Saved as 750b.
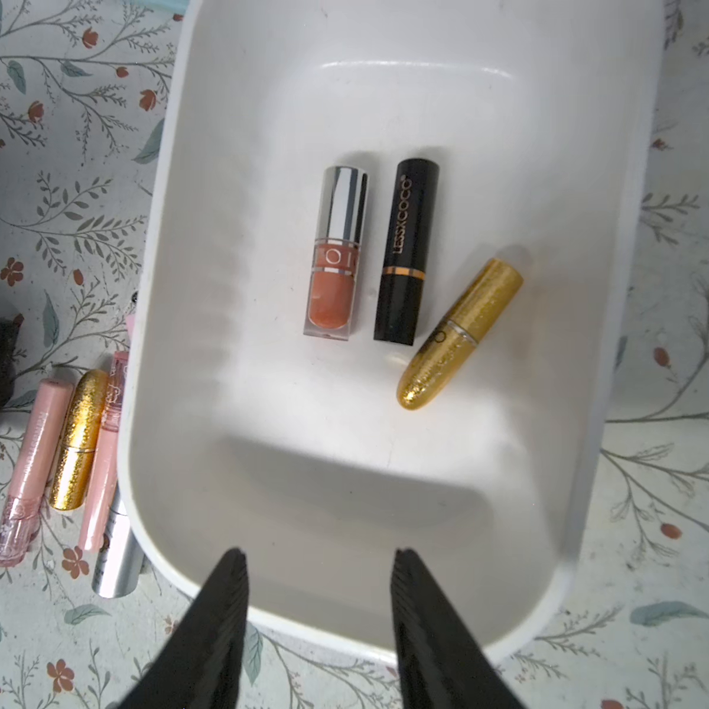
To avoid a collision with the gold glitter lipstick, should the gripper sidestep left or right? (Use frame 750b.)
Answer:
left
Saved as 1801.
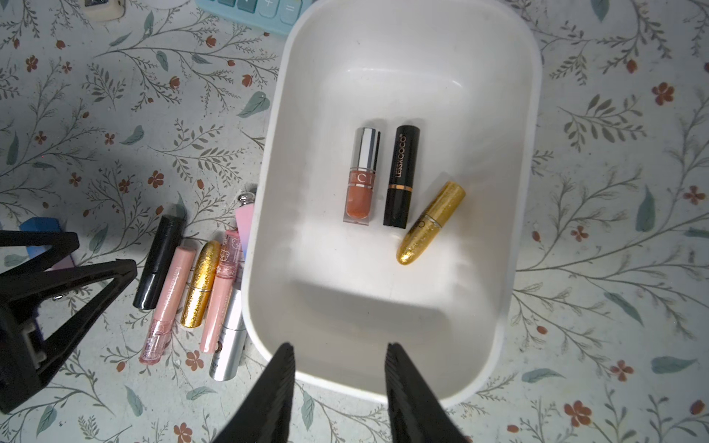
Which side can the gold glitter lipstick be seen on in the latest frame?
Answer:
left
